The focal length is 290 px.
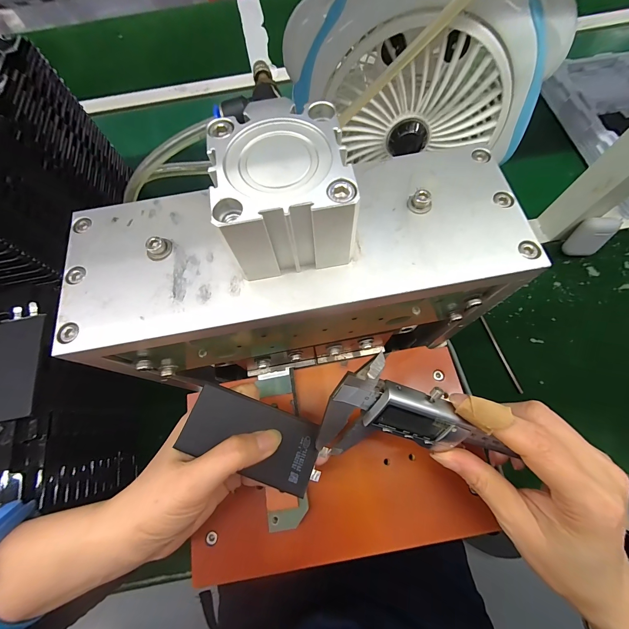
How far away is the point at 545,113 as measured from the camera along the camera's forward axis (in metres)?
0.51

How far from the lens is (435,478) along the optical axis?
0.726 ft

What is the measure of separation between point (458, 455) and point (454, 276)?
112 mm

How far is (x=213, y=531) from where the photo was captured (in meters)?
0.22

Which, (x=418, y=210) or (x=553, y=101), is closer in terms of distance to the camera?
(x=418, y=210)

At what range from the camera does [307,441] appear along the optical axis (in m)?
0.19

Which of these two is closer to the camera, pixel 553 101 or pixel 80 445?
pixel 80 445

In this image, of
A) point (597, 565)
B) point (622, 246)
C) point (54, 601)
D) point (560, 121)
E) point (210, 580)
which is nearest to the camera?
point (597, 565)

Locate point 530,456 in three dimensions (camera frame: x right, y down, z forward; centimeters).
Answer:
(10.8, 7.1, 14.5)

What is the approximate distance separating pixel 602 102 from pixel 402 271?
0.65 m

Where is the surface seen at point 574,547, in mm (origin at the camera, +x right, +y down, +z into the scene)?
(130, 117, 146)

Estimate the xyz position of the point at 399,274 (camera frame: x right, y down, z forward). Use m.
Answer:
(0.039, -0.018, 0.134)

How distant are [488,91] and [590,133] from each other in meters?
0.34

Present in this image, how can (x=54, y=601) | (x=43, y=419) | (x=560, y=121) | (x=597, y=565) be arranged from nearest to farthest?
(x=597, y=565), (x=54, y=601), (x=43, y=419), (x=560, y=121)

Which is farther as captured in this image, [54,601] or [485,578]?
[485,578]

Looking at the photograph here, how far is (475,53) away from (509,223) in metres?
0.21

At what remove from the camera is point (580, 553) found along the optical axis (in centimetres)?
14.4

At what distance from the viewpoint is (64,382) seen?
0.27m

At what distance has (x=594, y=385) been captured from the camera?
352 mm

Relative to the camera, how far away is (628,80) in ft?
1.63

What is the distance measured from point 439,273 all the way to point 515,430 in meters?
0.09

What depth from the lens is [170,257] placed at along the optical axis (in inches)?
5.58

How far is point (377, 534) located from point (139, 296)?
0.23 meters
